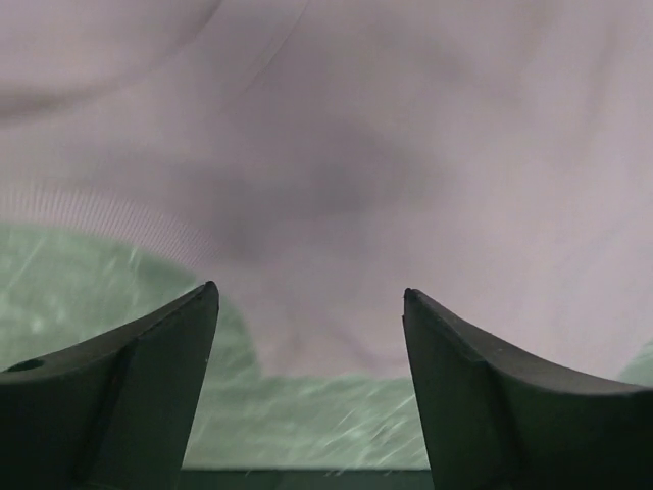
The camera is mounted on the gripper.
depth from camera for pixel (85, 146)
15.3 centimeters
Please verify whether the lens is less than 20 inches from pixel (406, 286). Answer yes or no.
yes
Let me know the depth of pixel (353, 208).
20.1 centimeters
